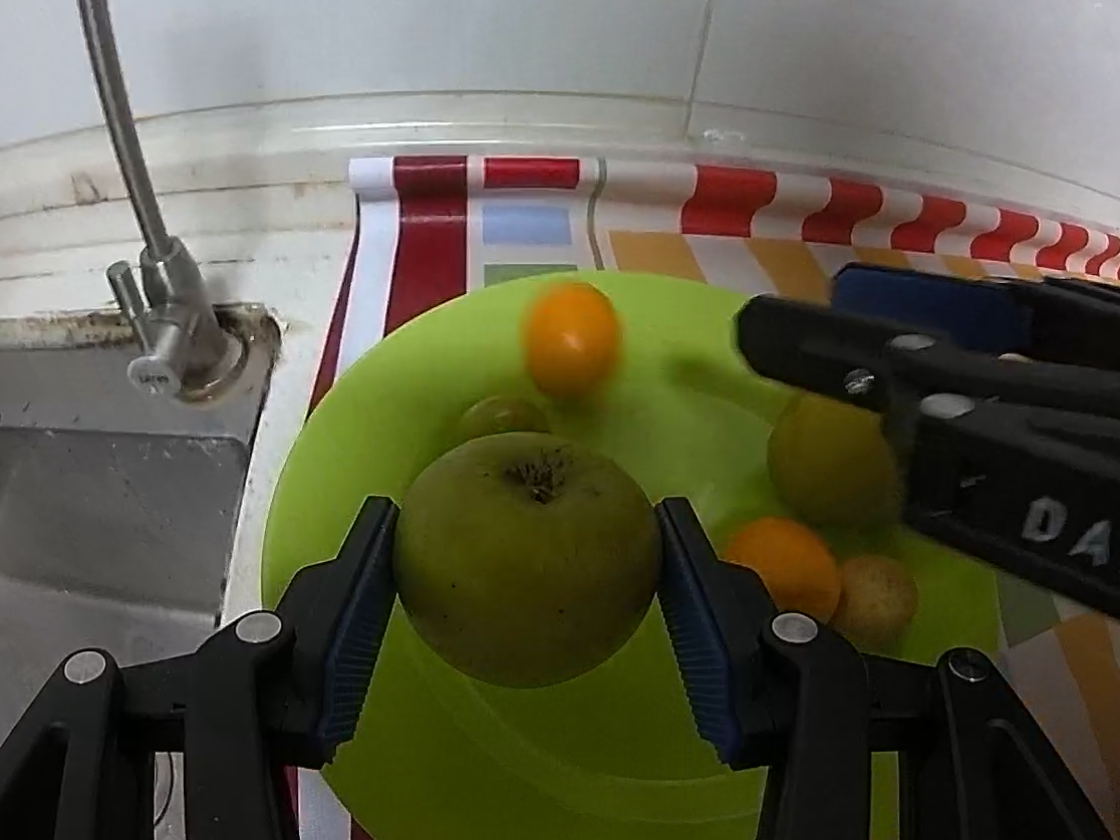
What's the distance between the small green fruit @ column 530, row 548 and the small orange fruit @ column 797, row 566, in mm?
85
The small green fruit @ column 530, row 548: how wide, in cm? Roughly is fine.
4
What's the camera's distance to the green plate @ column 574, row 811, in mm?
111
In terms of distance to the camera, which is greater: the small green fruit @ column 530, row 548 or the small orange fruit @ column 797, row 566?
small orange fruit
